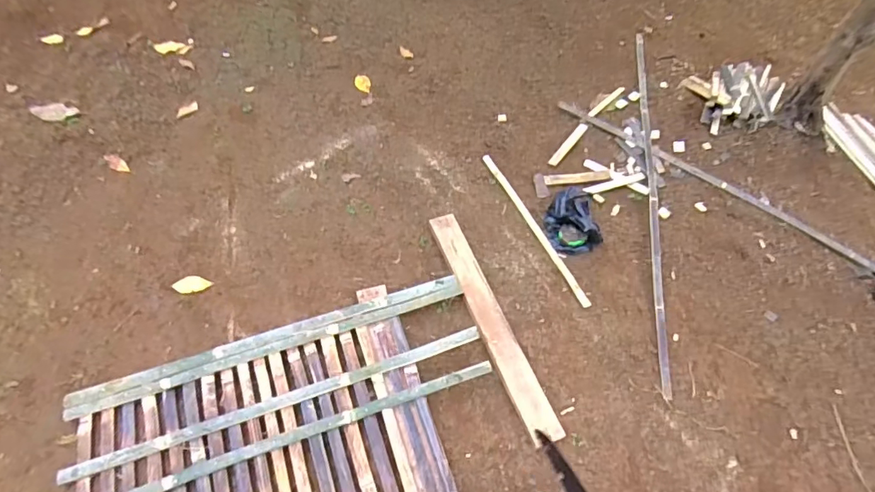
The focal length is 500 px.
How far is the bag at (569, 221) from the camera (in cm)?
157.9
